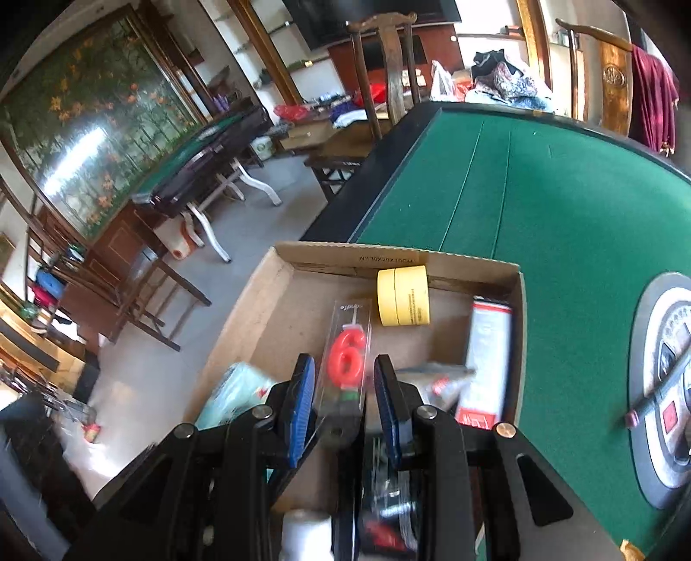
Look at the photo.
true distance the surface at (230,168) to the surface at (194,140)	0.41 m
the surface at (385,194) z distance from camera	0.29 m
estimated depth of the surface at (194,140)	1.45 m
